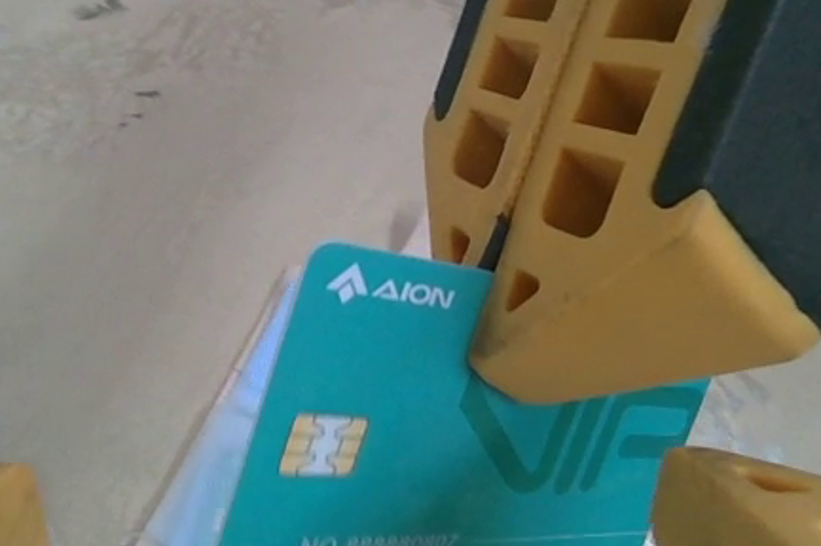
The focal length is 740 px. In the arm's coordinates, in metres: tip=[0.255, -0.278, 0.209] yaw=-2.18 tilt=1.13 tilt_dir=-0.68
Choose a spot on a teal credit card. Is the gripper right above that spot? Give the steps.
Teal credit card: at (402, 490)
Spot straight below the gripper: (337, 490)
Offset right in the image ~ 0.010 m
Offset up in the image ~ 0.002 m
Image right, in the arm's axes = (cos(yaw), sin(yaw)) = (cos(-2.18), sin(-2.18)) = (-0.572, -0.820)
Image up, in the arm's axes = (-sin(yaw), cos(yaw)) = (0.820, -0.572)
Move = offset right * image right + offset up * image up = 0.010 * (-0.572, -0.820) + 0.002 * (0.820, -0.572) = (-0.004, -0.009) m
Goal = tip + move = (0.255, -0.278) + (-0.004, -0.009) = (0.251, -0.287) m
Length of the move = sqrt((-0.004)**2 + (-0.009)**2) = 0.010 m
Lined up (within 0.02 m)? 0.010 < 0.02, so yes
